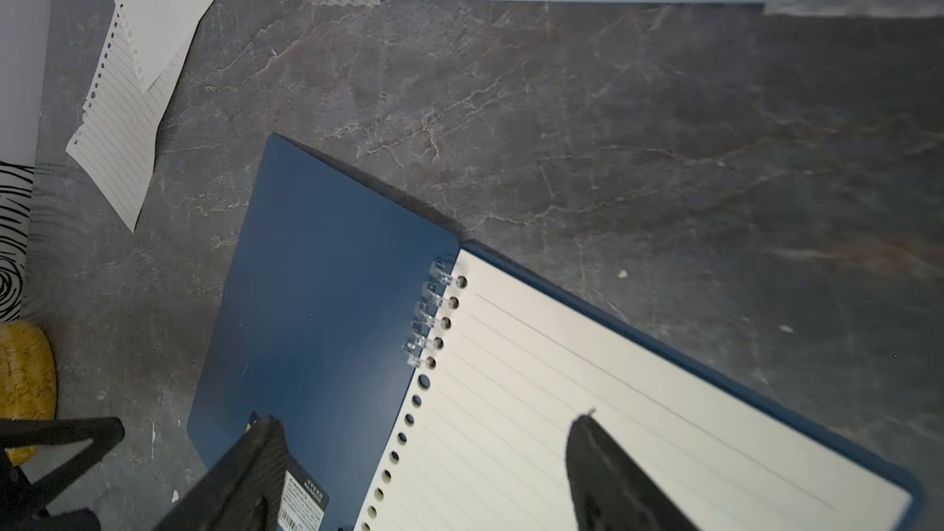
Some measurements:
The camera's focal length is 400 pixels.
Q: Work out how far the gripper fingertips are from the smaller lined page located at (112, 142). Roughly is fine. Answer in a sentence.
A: It measures 40 cm.
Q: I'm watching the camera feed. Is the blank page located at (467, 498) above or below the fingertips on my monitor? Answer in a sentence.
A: In the shot, the blank page located at (467, 498) is below the fingertips.
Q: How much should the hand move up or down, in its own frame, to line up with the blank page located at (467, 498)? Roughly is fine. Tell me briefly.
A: 9 cm down in the tool frame.
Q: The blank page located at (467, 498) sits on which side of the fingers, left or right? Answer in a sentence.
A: I'm going with right.
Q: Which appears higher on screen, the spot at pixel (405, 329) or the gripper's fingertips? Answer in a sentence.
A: In the 2D image, the spot at pixel (405, 329) appears higher than the gripper's fingertips.
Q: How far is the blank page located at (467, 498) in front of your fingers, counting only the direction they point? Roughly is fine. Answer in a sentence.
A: It's 4 cm.
